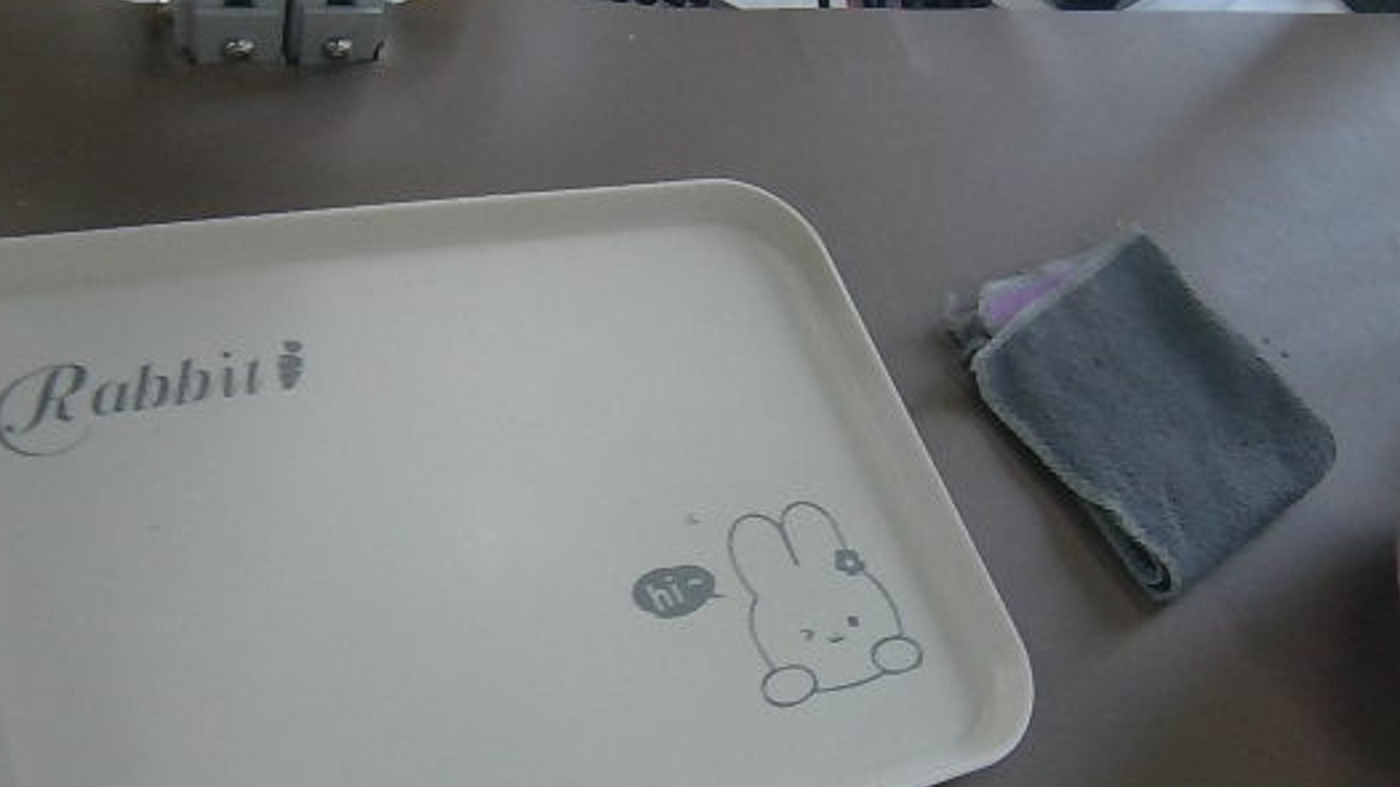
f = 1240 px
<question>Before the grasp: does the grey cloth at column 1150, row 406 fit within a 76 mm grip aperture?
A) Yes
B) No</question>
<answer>B</answer>
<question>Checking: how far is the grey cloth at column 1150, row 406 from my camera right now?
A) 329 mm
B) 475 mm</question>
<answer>B</answer>
